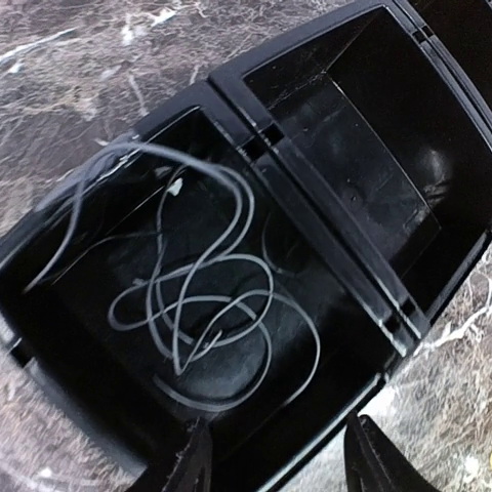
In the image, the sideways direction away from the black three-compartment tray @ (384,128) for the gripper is left.
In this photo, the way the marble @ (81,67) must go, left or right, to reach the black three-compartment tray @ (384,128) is right.
